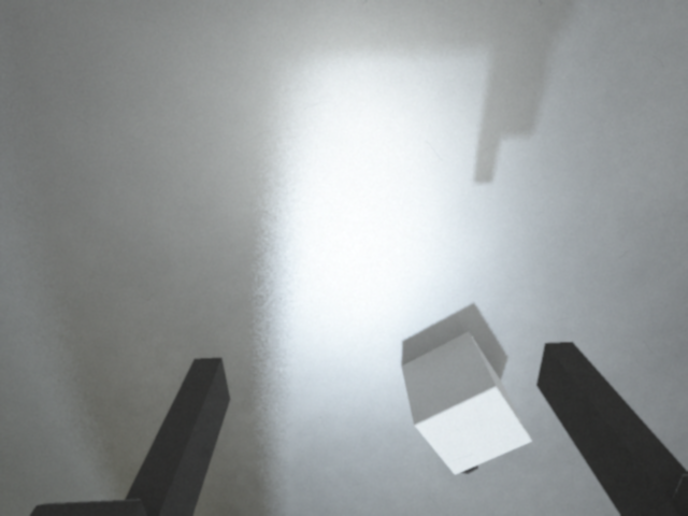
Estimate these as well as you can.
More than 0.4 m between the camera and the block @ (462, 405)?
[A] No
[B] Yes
[A]
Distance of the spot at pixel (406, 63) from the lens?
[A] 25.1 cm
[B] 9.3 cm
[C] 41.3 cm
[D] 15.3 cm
[D]
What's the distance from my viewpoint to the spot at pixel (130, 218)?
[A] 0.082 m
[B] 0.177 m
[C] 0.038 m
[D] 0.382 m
[B]
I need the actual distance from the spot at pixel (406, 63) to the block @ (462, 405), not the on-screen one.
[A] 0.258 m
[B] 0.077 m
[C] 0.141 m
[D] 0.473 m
[C]
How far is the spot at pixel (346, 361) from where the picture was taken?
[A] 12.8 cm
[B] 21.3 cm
[B]
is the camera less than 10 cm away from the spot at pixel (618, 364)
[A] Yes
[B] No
[B]
